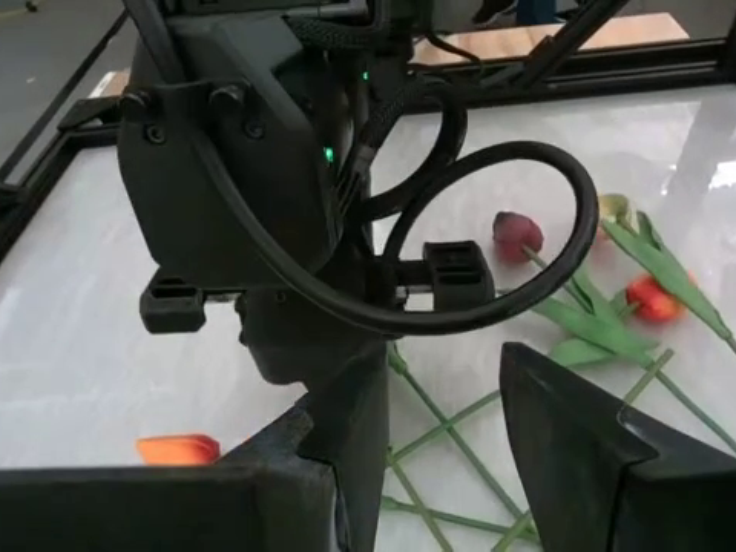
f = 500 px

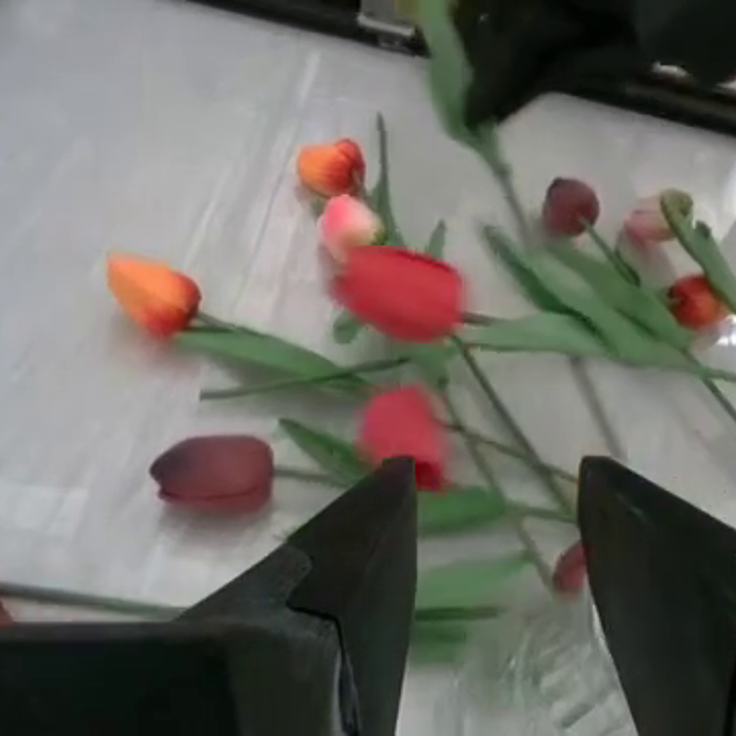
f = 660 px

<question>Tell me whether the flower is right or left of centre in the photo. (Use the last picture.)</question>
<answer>left</answer>
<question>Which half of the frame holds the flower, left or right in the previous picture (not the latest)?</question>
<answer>right</answer>
